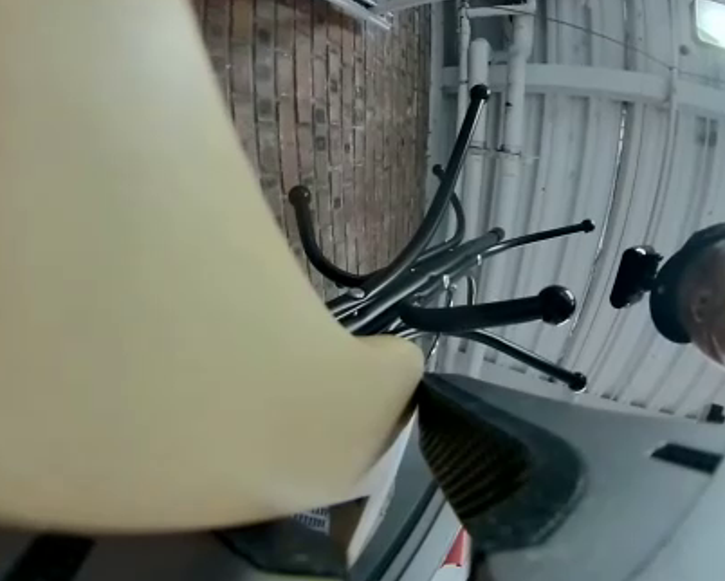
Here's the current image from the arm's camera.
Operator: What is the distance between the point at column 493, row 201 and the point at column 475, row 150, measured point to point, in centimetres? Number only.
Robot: 26.5
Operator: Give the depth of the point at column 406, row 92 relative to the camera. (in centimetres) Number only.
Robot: 92.5
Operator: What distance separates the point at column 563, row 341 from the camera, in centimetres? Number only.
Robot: 152.4
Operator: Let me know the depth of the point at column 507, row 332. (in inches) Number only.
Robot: 68.1
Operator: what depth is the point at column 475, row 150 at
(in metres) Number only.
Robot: 1.036
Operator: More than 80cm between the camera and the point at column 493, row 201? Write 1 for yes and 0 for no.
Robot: 1
